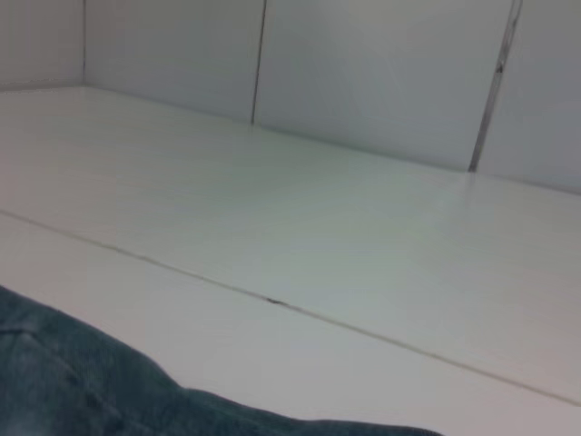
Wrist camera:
Operator: Taking 0.41 metres as the threshold, is the panelled wall seen at (381,74) beyond it from the camera? True or false?
Robot: true
Operator: distance between the point at (526,147) and the point at (494,403)? Answer in a sentence.
Robot: It comes to 0.61 metres.
Operator: I'd like to know how much farther the point at (469,332) is than the point at (424,421) from where the camera is. Answer in a sentence.
Robot: The point at (469,332) sits 0.10 metres further back.
Operator: Need to know if the point at (333,114) is further from the camera than the point at (494,403). True or false?
Robot: true
Operator: Depth reading at the point at (418,39)? Answer in a sentence.
Robot: I'd estimate 0.82 metres.
Operator: Find the distance between the point at (526,147) and the camera. Tell me briefly.
Robot: Depth: 0.82 metres.
Operator: Can you tell how far the point at (180,355) is from the camera? Answer in a sentence.
Robot: The depth is 0.30 metres.
